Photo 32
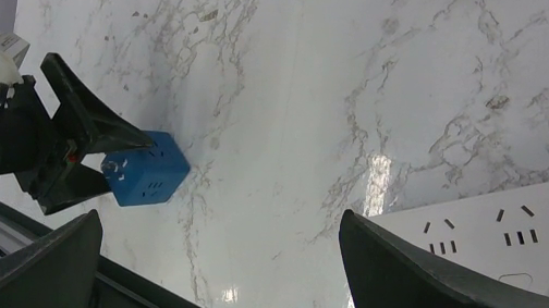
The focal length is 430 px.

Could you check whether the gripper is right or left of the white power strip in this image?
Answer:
left
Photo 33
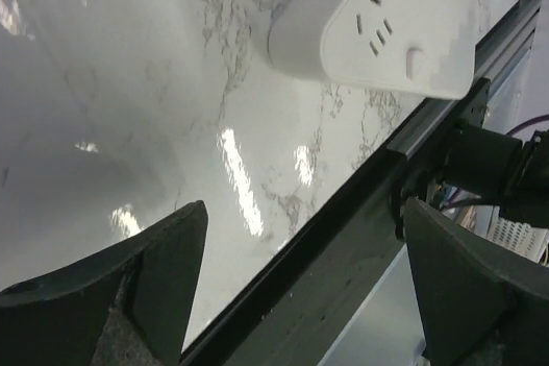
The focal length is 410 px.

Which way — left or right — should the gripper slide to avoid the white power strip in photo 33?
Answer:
left
